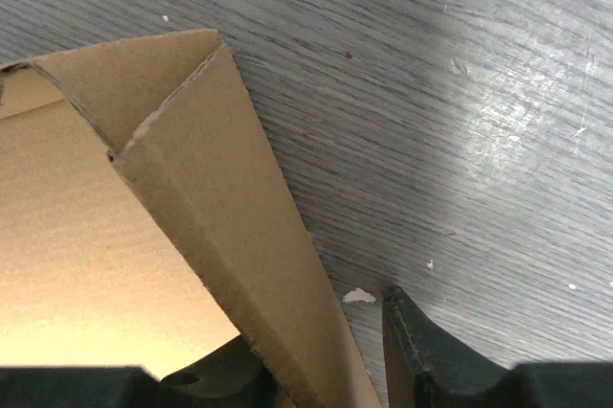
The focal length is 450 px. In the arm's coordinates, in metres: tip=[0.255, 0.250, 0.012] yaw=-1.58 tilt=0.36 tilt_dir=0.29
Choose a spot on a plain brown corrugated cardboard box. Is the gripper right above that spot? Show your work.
Plain brown corrugated cardboard box: at (153, 88)
Spot straight below the gripper: (346, 295)
Offset right in the image ≈ -0.024 m
Offset up in the image ≈ 0.076 m
Image right, in the arm's axes = (cos(yaw), sin(yaw)) = (cos(-1.58), sin(-1.58)) = (-0.009, -1.000)
Image up, in the arm's axes = (-sin(yaw), cos(yaw)) = (1.000, -0.009)
Move = offset right · image right + offset up · image up = -0.024 · (-0.009, -1.000) + 0.076 · (1.000, -0.009) = (0.076, 0.023) m
Goal = tip + move = (0.255, 0.250) + (0.076, 0.023) = (0.331, 0.273) m
Length of the move = √(0.076² + 0.023²) = 0.079 m
Lined up (within 0.02 m)? 0.079 ≥ 0.02, so no
